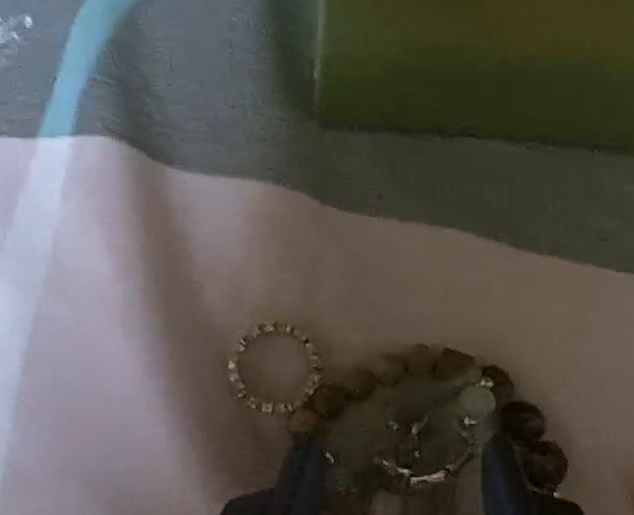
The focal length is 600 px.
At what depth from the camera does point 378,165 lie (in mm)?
157

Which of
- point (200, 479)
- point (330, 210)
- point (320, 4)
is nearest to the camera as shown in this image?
point (320, 4)

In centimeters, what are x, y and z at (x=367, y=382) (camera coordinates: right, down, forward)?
(1.2, 3.0, 14.0)

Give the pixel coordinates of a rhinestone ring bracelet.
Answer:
[273, 371]

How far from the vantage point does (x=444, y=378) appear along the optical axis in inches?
5.46

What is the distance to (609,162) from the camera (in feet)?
0.521

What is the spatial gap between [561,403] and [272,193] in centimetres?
9.2

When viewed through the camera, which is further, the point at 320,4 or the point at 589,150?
the point at 589,150

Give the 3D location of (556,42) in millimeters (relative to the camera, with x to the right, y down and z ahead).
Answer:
(50, -47, 115)

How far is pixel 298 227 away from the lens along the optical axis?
15.2 centimetres

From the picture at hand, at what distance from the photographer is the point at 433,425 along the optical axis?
0.442 ft

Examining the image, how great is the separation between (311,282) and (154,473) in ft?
0.200

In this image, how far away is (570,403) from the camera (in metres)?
0.139

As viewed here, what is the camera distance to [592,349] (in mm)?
143

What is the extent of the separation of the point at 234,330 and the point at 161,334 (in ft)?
0.061

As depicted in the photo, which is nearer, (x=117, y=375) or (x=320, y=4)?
(x=320, y=4)

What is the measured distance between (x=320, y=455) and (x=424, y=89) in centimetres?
8.7

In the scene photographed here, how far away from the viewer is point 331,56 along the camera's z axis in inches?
5.03
